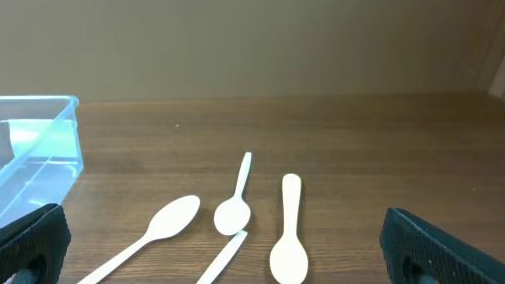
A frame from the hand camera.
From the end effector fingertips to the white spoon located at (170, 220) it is 26.9 cm.
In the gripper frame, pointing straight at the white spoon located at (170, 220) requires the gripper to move down.
